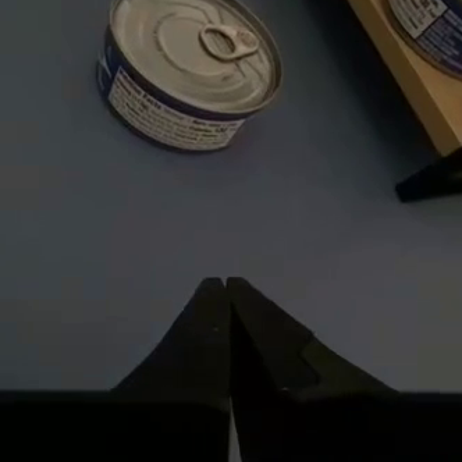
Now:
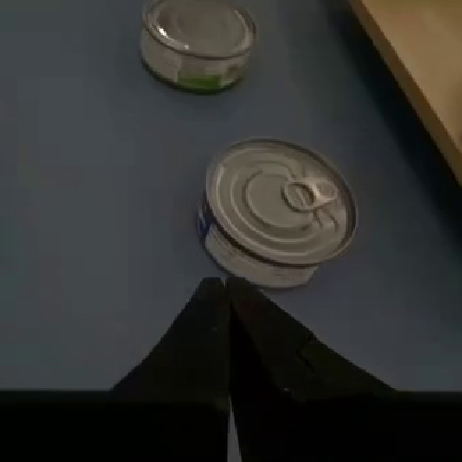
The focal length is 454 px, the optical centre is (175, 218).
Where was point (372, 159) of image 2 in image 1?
[285, 26]
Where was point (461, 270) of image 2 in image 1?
[371, 140]
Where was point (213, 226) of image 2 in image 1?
[121, 71]
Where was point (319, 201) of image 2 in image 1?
[240, 50]
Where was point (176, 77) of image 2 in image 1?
out of view
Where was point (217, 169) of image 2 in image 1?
[122, 7]
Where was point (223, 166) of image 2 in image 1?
[128, 4]
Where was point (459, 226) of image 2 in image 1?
[368, 98]
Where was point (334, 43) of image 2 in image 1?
out of view
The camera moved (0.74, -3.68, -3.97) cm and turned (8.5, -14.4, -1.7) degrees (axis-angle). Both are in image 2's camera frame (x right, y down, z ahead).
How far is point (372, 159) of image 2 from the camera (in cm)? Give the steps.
Same point in image 1: (285, 26)
Lens distortion: small
Without the rotation = (285, 26) rotated by (-8.5, 14.4, 1.7) degrees = (412, 92)
Disparity in y = 92 - 159 = -67 px
Pixels from centre = 92 - 218 = -126 px
Depth = (focal length * move down - pixels from centre * move ahead) / disparity = (454 * (-3.68) - (-126) * (-3.97)) / (-67) = (-1670.72 - 500.22) / (-67) = -2170.94 / (-67) = 32.4 cm
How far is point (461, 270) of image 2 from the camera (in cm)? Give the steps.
Same point in image 1: (371, 140)
Lens distortion: small
Without the rotation = (371, 140) rotated by (-8.5, 14.4, 1.7) degrees = (524, 210)
Disparity in x = 524 - 461 = 63 px
Pixels from centre = 524 - 175 = 349 px
Depth = (focal length * move right - pixels from centre * move ahead) / disparity = (454 * 0.74 - 349 * (-3.97)) / 63 = (335.96 - (-1385.53)) / 63 = 1721.49 / 63 = 27.3 cm
